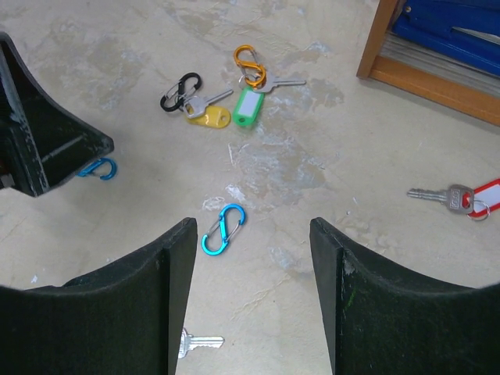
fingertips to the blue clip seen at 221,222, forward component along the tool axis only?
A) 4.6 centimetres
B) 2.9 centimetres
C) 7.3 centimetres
C
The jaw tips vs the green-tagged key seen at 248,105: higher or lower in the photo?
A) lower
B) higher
A
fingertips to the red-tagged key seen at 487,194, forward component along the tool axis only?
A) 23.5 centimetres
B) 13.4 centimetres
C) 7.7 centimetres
C
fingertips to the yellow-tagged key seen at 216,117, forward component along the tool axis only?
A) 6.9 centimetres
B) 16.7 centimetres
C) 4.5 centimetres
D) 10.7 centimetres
B
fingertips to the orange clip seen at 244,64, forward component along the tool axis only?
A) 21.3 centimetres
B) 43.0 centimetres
A
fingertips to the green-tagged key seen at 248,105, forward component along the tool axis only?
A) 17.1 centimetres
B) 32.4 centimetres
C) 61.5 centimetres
A
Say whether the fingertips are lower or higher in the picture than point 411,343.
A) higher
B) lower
A
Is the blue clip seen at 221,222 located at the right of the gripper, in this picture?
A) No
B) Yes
A
